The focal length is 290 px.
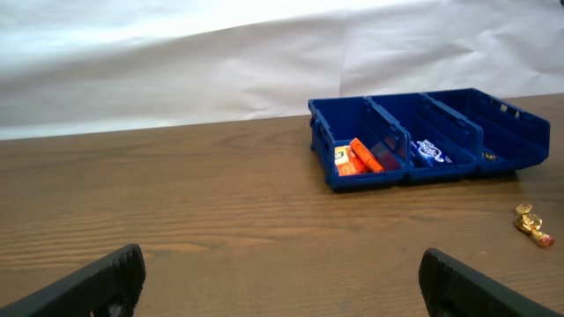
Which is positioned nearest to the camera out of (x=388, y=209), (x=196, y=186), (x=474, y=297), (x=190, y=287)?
(x=474, y=297)

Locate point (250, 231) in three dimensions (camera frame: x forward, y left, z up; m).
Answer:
(0.340, 0.030, -0.085)

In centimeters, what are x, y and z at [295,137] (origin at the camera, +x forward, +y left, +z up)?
(54.2, -3.8, 4.1)

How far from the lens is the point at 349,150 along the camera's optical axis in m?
0.42

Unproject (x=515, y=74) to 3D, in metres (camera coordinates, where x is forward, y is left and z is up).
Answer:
(0.640, -0.543, 0.192)

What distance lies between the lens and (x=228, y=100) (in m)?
0.60

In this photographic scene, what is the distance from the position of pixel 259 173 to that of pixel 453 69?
0.49m

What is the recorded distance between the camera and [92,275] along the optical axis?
7.6 centimetres

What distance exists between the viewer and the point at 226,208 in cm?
37.7

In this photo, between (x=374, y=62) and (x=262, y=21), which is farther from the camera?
(x=374, y=62)

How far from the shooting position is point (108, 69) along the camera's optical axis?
0.54 m

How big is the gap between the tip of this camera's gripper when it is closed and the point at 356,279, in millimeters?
214

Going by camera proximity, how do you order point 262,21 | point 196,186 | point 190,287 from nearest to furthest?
point 190,287, point 196,186, point 262,21

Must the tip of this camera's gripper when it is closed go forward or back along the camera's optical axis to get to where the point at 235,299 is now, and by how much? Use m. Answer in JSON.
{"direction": "forward", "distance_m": 0.169}

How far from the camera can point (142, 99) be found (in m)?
0.58

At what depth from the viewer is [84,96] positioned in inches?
22.05

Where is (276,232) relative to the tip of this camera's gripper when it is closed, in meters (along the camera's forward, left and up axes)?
(0.240, 0.000, -0.050)

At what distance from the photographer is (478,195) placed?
0.38m

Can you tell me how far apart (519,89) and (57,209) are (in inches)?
36.93

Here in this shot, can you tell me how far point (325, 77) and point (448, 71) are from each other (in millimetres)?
273

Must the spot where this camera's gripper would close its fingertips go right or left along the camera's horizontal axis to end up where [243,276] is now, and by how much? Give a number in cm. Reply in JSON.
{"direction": "left", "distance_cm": 3.3}

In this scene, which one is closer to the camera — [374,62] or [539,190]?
[539,190]

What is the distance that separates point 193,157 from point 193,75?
175 mm

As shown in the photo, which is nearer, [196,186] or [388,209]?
[388,209]

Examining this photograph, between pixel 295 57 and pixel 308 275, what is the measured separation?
420mm

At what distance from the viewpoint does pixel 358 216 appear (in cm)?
35.5

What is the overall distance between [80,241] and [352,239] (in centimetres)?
31.7
